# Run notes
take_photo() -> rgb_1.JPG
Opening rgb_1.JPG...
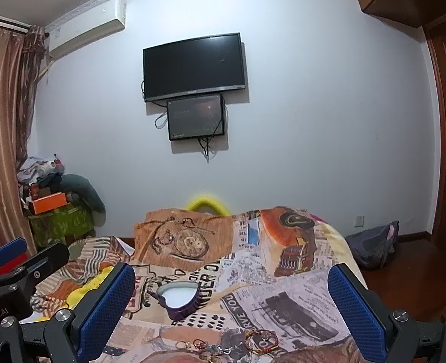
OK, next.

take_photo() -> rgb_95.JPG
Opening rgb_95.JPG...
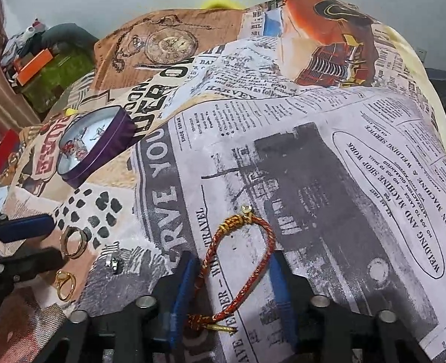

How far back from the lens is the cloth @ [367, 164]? 14 centimetres
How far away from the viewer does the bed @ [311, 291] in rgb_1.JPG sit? 44 centimetres
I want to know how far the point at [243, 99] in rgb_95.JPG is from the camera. 20 centimetres
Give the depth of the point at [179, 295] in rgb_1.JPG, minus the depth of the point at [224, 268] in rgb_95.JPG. 35 centimetres
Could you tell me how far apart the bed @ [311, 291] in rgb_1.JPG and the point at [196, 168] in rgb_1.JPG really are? 135 centimetres
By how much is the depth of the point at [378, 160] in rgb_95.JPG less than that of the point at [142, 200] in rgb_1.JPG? 164 centimetres
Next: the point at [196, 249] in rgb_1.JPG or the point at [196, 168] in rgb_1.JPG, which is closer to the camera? the point at [196, 249] in rgb_1.JPG
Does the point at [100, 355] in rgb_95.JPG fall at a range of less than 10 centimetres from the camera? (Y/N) Y
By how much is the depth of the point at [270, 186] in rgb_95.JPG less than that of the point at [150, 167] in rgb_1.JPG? 158 centimetres
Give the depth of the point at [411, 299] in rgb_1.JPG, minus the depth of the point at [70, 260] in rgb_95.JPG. 83 centimetres
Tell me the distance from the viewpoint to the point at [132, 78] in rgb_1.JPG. 162 centimetres
